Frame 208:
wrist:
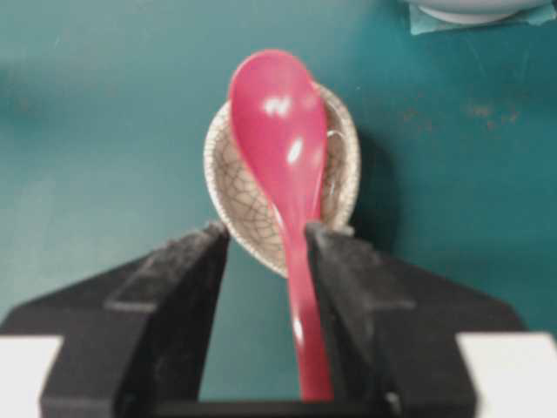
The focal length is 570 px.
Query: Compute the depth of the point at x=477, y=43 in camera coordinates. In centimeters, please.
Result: Roughly 26.3 centimeters.
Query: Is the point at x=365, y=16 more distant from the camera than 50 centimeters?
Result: No.
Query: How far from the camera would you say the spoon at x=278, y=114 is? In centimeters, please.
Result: Roughly 22.8 centimeters.
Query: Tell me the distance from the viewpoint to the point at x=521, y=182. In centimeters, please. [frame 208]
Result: Roughly 22.8 centimeters.
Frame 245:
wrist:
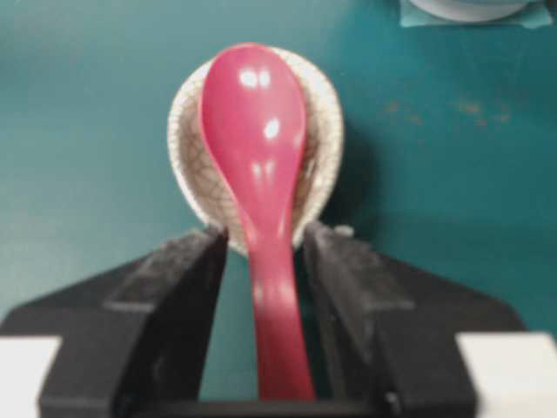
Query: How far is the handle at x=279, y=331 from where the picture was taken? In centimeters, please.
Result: Roughly 16.3 centimeters.
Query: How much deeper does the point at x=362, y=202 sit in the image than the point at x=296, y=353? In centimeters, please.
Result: Roughly 4.3 centimeters.
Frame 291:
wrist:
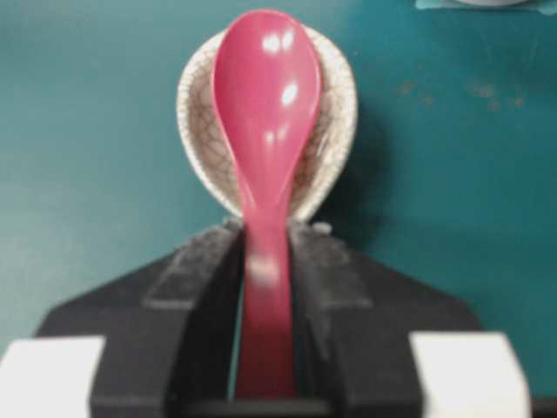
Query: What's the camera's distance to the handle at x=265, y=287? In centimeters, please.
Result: Roughly 15.6 centimeters.
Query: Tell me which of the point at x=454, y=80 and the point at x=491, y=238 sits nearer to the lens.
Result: The point at x=491, y=238.
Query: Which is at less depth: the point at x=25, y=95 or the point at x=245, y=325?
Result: The point at x=245, y=325.
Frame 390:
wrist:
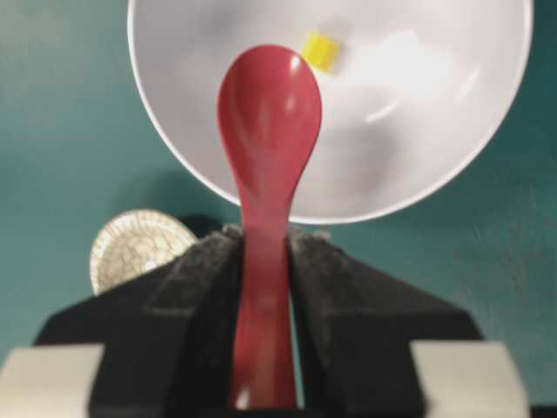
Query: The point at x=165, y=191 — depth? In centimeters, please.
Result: Roughly 29.7 centimeters.
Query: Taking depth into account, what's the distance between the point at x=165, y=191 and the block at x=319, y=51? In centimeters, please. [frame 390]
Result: Roughly 10.7 centimeters.
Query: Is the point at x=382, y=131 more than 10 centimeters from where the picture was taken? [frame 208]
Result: Yes.
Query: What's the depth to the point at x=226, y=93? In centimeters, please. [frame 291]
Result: Roughly 18.6 centimeters.
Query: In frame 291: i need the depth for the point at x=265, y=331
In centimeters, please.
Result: Roughly 15.1 centimeters.
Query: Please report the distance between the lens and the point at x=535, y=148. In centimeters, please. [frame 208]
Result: Roughly 23.4 centimeters.
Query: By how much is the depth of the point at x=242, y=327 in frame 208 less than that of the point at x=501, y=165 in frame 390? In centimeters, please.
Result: 5.0 centimeters.
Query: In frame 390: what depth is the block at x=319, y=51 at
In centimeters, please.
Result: Roughly 25.9 centimeters.
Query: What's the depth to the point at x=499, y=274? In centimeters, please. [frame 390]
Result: Roughly 28.5 centimeters.
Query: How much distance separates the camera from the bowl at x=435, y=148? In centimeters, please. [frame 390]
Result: Roughly 23.2 centimeters.
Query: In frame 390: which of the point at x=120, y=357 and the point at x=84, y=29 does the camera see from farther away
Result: The point at x=84, y=29.
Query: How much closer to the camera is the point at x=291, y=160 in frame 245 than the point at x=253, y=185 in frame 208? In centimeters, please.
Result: 4.0 centimeters.
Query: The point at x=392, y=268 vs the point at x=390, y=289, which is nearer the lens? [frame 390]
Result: The point at x=390, y=289.
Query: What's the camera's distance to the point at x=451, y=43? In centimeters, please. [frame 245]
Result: Roughly 25.0 centimeters.
